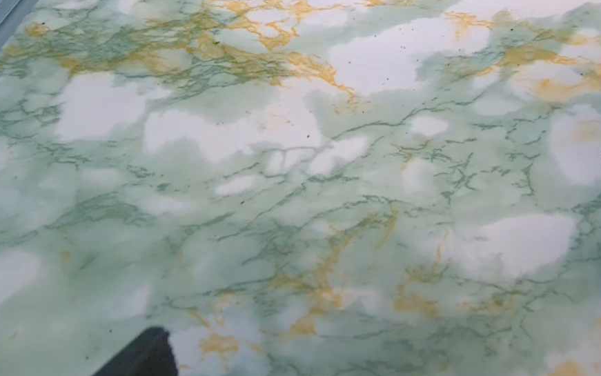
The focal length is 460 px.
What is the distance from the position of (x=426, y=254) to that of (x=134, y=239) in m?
0.119

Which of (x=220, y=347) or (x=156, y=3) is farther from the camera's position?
(x=156, y=3)

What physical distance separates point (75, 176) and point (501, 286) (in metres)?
0.188

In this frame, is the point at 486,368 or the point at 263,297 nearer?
the point at 486,368

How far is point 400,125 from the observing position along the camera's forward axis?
219 mm

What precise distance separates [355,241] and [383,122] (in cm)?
5.8

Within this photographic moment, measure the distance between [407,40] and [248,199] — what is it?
0.386 feet

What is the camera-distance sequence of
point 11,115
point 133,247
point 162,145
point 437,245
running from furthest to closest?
point 11,115
point 162,145
point 133,247
point 437,245

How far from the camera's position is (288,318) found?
0.615ft

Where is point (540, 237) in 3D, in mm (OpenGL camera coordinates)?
(99, -19, -183)

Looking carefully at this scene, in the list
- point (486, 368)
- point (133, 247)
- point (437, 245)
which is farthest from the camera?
point (133, 247)

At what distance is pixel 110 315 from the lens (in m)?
0.199

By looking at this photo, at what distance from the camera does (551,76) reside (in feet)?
0.718

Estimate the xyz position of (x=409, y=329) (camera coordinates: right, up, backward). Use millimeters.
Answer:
(42, -47, -177)

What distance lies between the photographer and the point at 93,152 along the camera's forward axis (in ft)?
0.776

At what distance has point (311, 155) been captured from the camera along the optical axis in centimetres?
21.8

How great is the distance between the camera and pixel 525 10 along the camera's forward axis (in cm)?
24.3

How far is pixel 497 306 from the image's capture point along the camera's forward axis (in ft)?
0.574

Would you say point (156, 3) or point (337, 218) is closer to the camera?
point (337, 218)

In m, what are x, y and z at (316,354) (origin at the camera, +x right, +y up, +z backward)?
(0.008, -0.053, -0.180)

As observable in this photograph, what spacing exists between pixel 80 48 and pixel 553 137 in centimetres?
25.4

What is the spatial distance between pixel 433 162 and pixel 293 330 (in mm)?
87

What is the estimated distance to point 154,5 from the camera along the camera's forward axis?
28.4 cm
